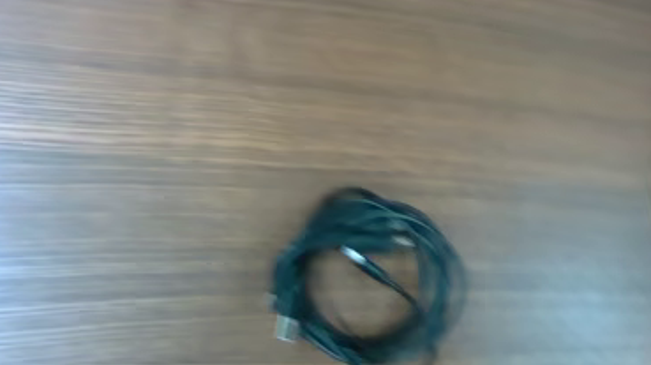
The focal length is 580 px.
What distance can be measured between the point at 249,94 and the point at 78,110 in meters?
0.10

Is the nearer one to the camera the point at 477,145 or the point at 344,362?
the point at 344,362

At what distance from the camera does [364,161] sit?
0.38m

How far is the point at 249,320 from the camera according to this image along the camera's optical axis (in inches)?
13.73

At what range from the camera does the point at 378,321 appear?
36.3 centimetres

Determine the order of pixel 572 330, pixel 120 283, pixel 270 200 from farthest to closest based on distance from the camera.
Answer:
pixel 572 330, pixel 270 200, pixel 120 283

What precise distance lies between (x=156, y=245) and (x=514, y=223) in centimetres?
23.6

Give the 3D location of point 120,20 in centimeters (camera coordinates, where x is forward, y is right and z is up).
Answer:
(36.8, -11.7, 9.4)

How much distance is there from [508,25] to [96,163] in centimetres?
29.5

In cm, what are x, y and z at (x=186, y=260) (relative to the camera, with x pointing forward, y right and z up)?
(34.9, -7.9, -4.6)

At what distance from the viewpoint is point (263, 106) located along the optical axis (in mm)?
375

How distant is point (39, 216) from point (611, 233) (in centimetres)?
38.0

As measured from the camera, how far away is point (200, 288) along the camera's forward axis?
1.139ft

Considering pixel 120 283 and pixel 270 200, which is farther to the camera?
pixel 270 200

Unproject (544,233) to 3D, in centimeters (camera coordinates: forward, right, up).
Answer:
(39.9, 16.0, -3.7)

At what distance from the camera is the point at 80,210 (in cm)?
34.3

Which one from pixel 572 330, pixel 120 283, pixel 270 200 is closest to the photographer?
pixel 120 283

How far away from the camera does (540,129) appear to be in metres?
0.41

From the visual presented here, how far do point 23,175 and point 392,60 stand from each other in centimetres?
23.1

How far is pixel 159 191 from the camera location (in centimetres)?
35.3

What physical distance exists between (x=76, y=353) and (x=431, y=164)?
0.24 meters

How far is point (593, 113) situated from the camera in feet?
1.40

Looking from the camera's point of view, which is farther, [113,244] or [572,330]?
[572,330]
